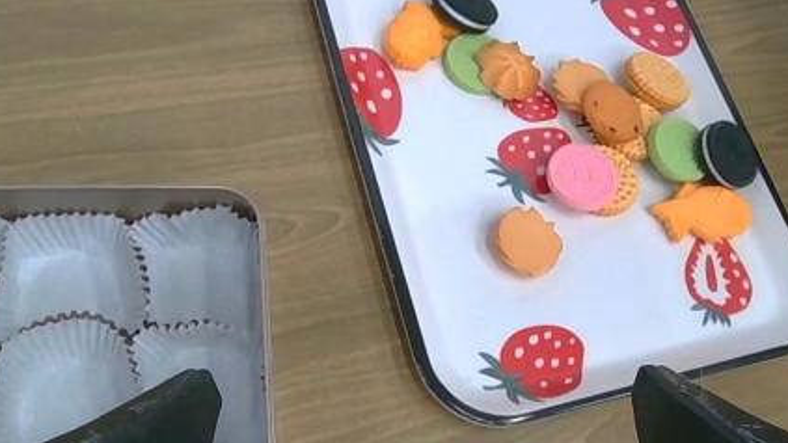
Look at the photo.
**To set a sponge in the same half of the image as the orange cookie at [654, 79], should the robot put it in the right or left half?**
right

**To turn away from the tray at [617, 304], should the wrist camera pan right or left?**
left

**Is the orange cookie closer to the image's left edge than to its right edge?**
no

